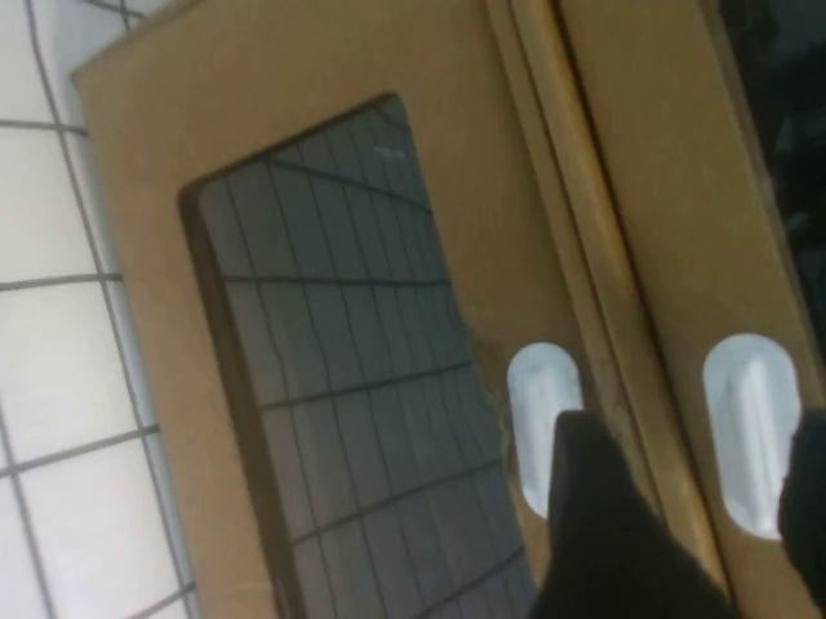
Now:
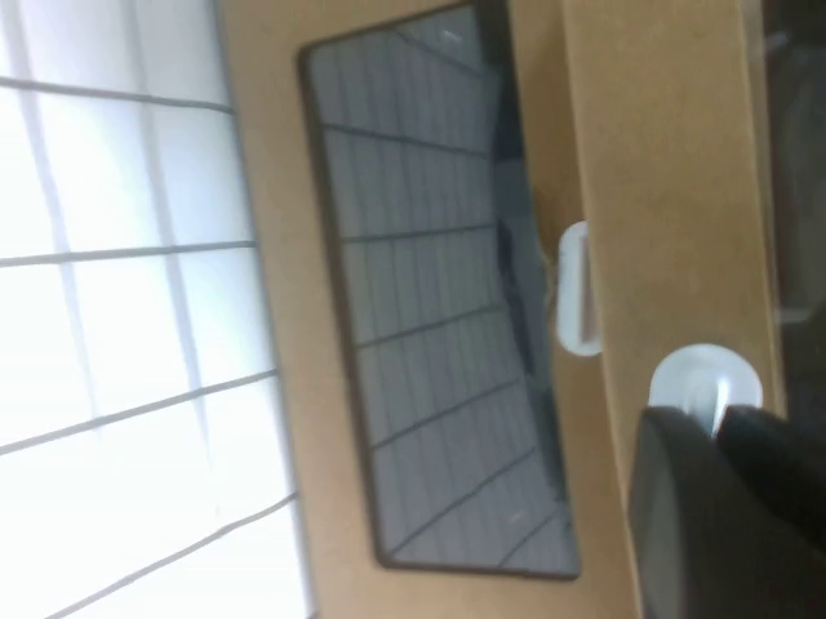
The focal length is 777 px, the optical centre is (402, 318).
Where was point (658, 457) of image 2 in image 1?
on the gripper
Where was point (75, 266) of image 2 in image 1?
out of view
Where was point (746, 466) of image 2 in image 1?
on the gripper
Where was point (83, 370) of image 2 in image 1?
out of view
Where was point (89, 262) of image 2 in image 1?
out of view
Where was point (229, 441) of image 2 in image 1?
out of view
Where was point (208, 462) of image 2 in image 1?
out of view
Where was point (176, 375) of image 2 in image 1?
out of view
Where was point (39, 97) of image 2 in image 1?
out of view
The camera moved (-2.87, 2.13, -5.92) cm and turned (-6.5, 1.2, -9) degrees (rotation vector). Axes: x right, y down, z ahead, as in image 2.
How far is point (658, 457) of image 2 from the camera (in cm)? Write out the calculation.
Match in image 1: it moves with the camera, so can't triangulate
Depth ≈ 9.7 cm
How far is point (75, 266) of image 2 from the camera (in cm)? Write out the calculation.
Match in image 1: out of view, so can't triangulate
Depth ≈ 23.8 cm
